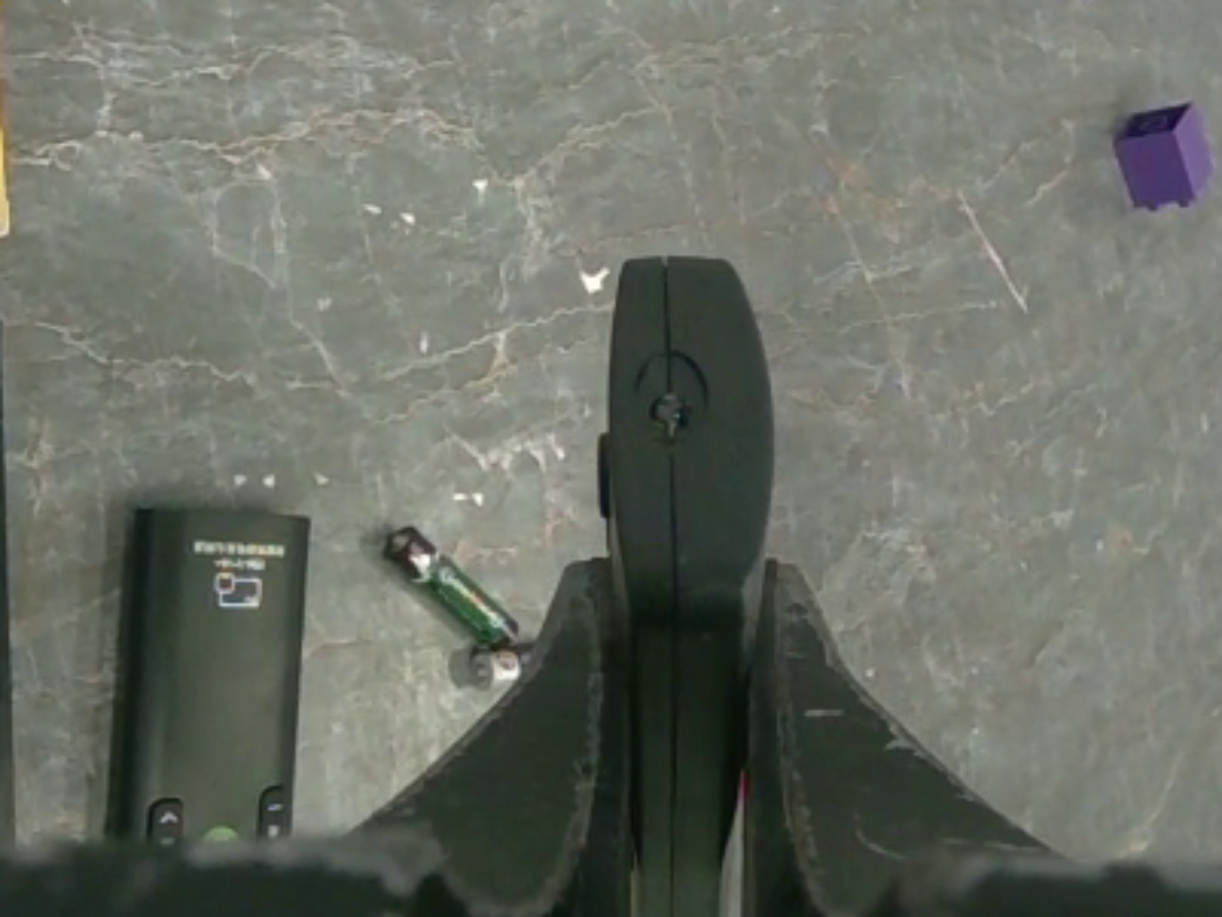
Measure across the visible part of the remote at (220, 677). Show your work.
Physical size ≈ 3.7 cm
Edge pixels: (121, 671), (298, 683)
Apparent size = sqrt((298 - 121)^2 + (683 - 671)^2) = 177 px
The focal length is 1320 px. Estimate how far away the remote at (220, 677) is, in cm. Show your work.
Depth = focal length * physical size / apparent size = 1320 * 3.7 / 177 = 27.6 cm
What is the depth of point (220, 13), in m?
0.301
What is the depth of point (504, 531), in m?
0.355
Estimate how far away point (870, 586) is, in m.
0.480
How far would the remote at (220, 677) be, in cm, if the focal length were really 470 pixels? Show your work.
Depth = focal length * physical size / apparent size = 470 * 3.7 / 177 = 9.8 cm
